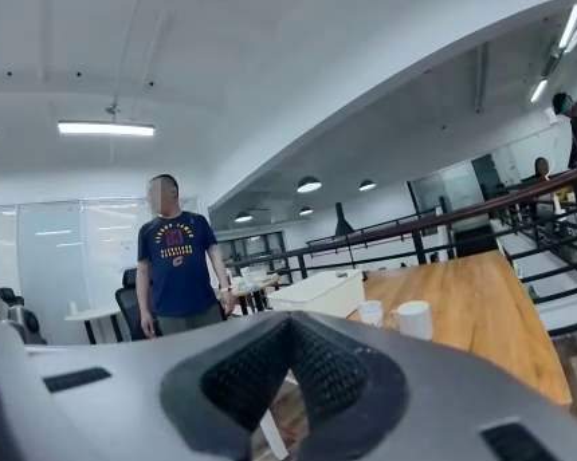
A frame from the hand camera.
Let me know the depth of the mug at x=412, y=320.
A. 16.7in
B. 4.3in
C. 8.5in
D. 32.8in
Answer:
A
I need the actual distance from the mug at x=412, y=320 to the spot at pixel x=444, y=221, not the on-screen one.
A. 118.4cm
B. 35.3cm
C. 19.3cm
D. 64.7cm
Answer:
A
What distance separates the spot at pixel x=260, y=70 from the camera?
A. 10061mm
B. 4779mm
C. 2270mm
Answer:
C
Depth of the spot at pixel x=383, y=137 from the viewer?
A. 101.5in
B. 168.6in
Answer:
B
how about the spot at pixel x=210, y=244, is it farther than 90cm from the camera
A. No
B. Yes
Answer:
B
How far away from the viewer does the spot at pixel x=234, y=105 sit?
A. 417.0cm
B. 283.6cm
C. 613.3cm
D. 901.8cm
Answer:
B
